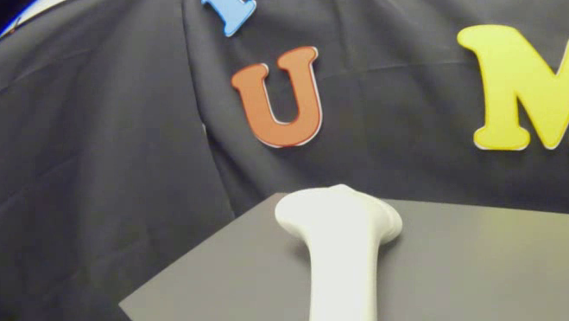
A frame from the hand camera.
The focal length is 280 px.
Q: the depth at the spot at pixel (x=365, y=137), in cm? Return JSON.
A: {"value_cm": 64.2}
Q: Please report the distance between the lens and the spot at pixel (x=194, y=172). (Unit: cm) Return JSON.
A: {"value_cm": 89.2}
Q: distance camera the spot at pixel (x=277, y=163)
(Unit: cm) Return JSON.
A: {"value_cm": 82.5}
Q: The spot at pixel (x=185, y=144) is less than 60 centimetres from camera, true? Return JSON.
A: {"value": false}
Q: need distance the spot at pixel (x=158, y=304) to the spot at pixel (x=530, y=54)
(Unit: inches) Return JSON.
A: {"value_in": 29.1}
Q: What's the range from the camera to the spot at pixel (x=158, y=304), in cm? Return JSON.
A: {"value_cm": 22.7}
